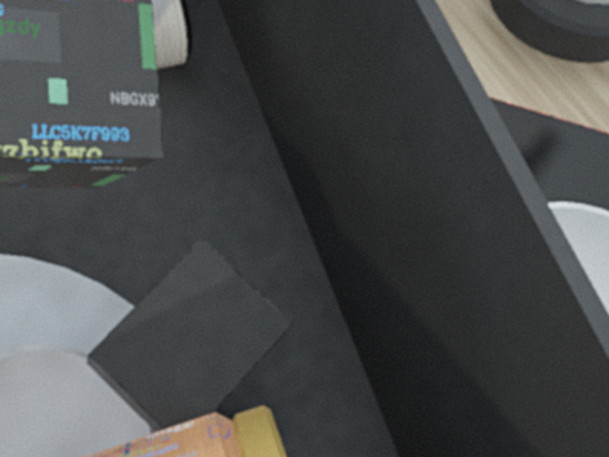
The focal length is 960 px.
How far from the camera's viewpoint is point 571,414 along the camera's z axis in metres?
0.328

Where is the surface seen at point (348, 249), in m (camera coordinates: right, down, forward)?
(0.022, 0.010, 0.497)

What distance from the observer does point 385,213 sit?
43.8 centimetres

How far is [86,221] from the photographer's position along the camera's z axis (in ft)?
1.760

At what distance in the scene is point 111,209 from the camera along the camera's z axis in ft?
1.780

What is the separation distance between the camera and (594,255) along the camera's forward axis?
559mm

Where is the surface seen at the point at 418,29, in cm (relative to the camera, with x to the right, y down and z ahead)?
(4.2, -7.4, 36.3)

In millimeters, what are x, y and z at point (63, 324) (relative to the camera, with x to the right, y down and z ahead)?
(-126, 51, 494)

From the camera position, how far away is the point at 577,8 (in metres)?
0.624

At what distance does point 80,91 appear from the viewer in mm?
356

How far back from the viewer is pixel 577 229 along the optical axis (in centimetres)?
55.3

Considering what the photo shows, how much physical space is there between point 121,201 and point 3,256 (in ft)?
0.255

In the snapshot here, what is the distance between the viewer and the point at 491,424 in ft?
1.270
